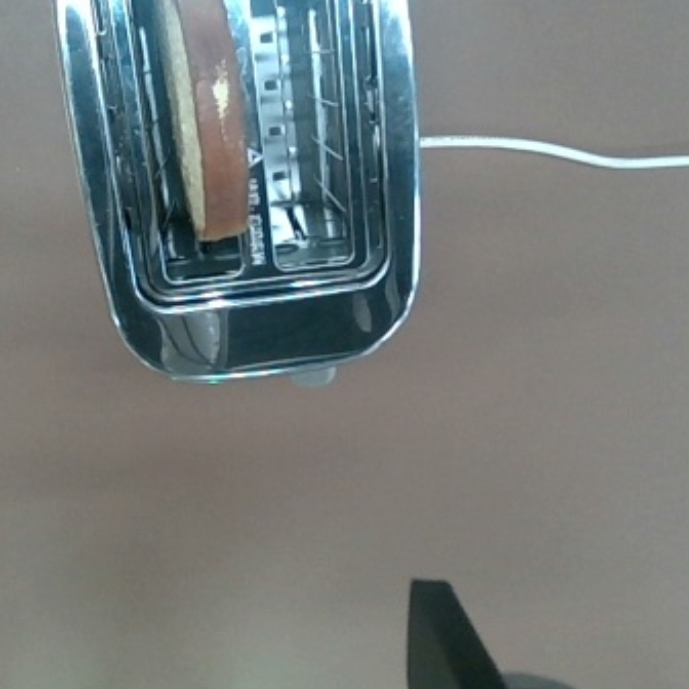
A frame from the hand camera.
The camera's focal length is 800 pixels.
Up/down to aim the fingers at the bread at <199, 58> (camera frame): Up
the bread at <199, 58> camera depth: 12 inches
